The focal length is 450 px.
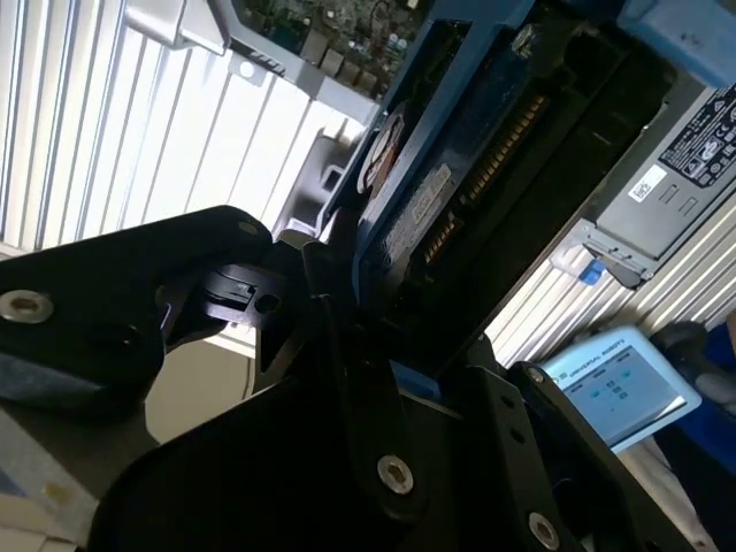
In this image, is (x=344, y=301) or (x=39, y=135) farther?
(x=39, y=135)

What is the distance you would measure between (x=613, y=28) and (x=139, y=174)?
503 mm

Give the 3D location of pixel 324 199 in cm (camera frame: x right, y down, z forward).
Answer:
(-4.8, -8.8, 49.4)

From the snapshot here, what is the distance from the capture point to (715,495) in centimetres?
88.4

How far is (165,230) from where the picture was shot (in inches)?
3.50

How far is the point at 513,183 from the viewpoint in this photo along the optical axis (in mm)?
85

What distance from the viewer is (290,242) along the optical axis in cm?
11.7

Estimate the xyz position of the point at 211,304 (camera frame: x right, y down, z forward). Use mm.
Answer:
(-35, 5, 99)

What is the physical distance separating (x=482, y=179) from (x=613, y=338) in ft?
1.85

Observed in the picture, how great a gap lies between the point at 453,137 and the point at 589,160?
0.098 feet

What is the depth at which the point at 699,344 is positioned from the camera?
60.0 centimetres

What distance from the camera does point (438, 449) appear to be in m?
0.08

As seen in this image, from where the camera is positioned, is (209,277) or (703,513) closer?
(209,277)

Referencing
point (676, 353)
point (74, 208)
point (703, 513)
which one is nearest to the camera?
point (74, 208)

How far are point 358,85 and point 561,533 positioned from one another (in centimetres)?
40.1

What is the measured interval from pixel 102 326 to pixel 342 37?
401 millimetres

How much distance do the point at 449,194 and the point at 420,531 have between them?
61 millimetres

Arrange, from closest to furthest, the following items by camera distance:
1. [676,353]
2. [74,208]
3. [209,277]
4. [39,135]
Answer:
1. [209,277]
2. [39,135]
3. [74,208]
4. [676,353]

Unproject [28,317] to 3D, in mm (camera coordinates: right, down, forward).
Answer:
(-46, 5, 60)

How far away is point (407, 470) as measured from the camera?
0.07 metres

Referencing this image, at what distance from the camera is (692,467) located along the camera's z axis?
0.94m

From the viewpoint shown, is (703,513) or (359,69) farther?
(703,513)

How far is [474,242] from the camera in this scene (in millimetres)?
91
